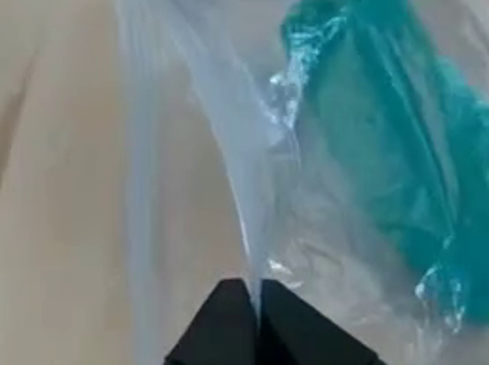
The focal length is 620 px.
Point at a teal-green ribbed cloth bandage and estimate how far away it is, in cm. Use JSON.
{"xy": [449, 187], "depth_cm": 18.9}
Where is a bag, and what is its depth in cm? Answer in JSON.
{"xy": [339, 61], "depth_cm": 20.5}
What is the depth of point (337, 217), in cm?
20.0
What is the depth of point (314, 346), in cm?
7.9
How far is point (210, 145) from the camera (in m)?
0.223
